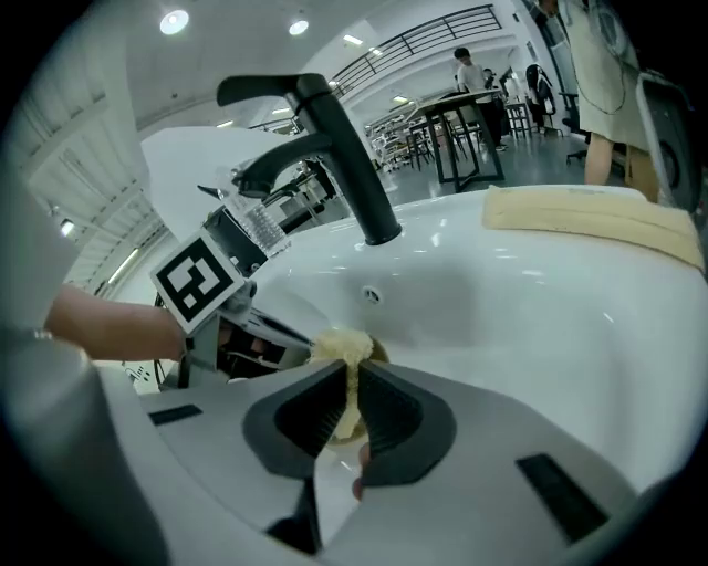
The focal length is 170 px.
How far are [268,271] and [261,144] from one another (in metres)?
4.79

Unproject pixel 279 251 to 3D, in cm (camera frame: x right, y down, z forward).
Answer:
(-15.8, -5.5, 33.6)

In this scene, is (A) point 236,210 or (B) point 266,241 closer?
(A) point 236,210

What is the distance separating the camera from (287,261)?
0.967ft

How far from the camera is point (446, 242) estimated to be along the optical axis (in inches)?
5.17

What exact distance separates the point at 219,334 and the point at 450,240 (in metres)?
0.22

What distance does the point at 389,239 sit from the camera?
0.17 metres

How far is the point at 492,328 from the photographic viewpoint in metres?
0.08

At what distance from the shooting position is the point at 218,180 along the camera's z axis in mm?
239

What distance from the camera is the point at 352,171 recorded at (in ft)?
0.44

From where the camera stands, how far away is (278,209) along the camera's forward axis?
3.29 m

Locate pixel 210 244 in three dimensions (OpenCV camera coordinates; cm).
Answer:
(-11.9, -2.7, 11.3)

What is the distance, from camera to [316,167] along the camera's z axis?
3.36 metres

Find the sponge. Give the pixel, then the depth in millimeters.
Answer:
[341, 347], 114 millimeters

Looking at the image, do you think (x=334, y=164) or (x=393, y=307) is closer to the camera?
(x=334, y=164)

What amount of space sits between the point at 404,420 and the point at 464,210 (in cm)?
17.5

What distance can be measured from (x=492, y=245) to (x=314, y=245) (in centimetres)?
23.9
